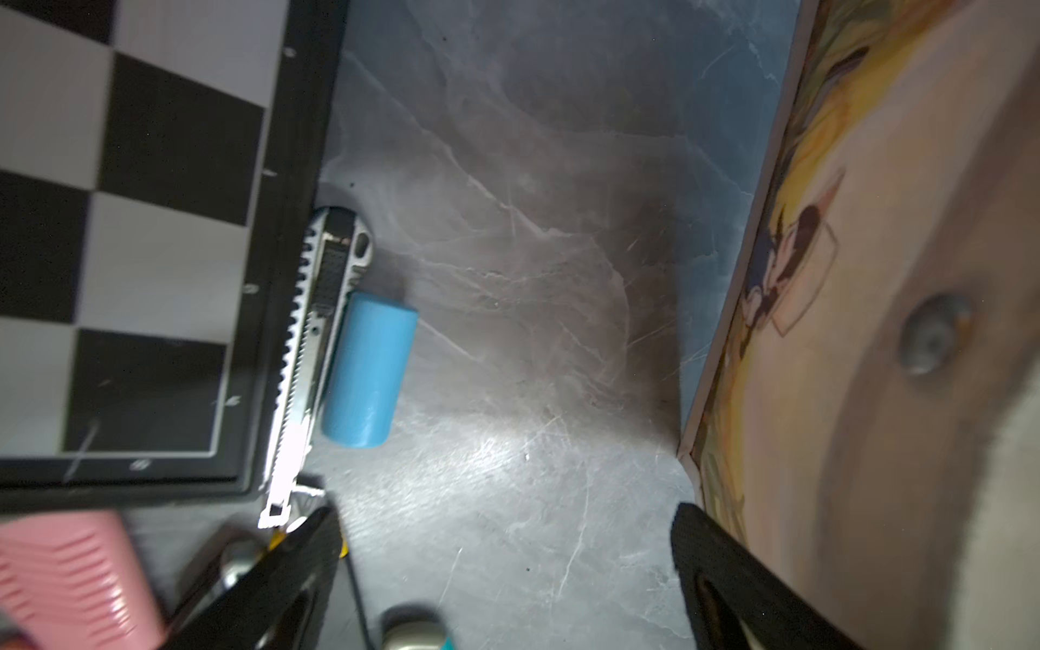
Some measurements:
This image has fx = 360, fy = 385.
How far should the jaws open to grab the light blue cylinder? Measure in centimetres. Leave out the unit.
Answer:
2.8
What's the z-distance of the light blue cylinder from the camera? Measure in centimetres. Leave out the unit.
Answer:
15.0
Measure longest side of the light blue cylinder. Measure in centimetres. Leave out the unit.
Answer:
5.9
